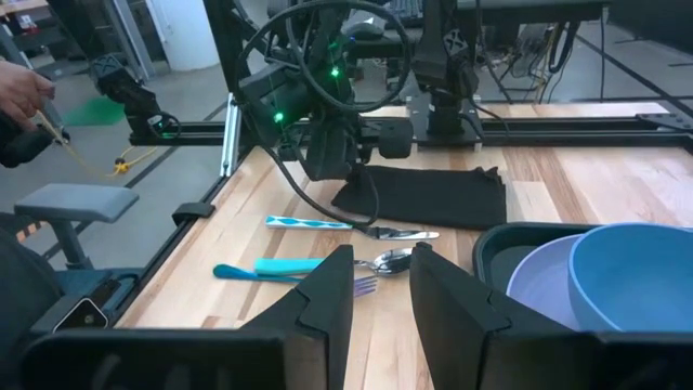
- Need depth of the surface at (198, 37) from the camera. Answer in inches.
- That's 168.9 in.
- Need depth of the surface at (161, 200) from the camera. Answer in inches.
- That's 84.5 in.
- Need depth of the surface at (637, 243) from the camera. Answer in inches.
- That's 12.5 in.
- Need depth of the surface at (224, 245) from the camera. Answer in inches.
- That's 18.4 in.
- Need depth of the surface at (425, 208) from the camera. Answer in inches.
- That's 18.8 in.
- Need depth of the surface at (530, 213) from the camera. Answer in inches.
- That's 18.2 in.
